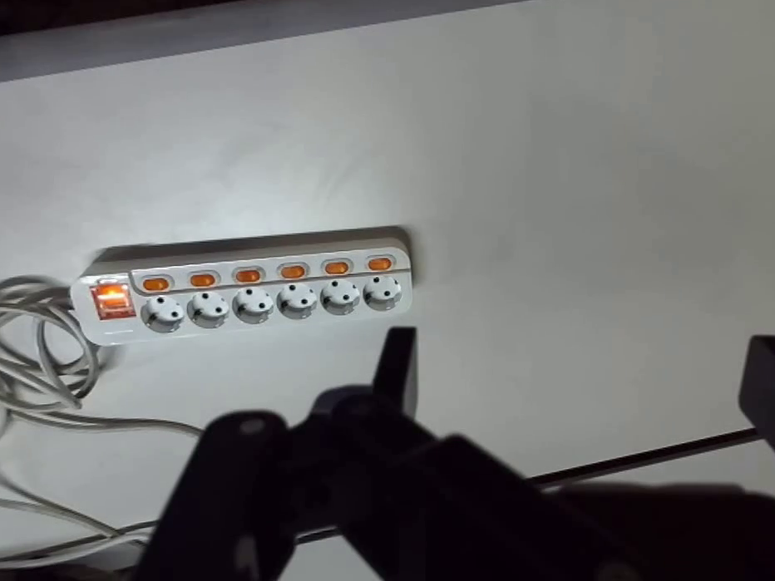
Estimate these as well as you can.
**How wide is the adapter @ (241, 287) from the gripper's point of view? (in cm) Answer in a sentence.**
The real width of the adapter @ (241, 287) is roughly 9.2 cm.

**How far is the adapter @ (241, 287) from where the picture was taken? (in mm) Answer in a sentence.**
From the lens, the adapter @ (241, 287) is about 592 mm away.

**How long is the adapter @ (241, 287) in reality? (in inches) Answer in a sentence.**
The true length of the adapter @ (241, 287), not its pixel size, is 12.5 in.

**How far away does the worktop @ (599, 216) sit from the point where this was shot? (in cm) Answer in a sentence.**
The worktop @ (599, 216) appears at a camera distance of 66.6 cm.

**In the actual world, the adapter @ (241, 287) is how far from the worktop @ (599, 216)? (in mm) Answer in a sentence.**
Measured in 3D, the distance from the adapter @ (241, 287) to the worktop @ (599, 216) is 379 mm.

